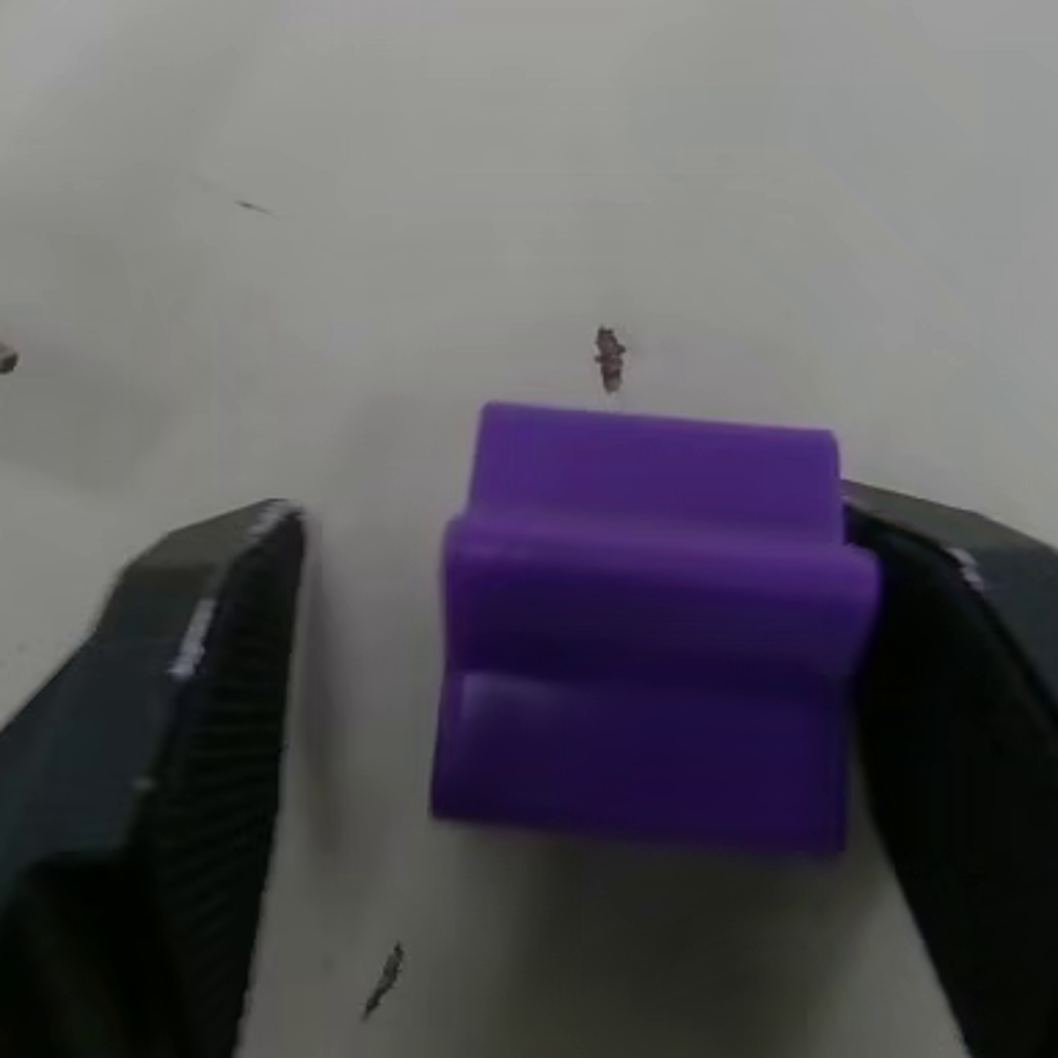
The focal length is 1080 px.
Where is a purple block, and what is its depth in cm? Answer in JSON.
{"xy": [654, 621], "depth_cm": 8.2}
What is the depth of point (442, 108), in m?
0.124
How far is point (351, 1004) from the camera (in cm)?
8.5
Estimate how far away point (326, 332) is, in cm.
11.2
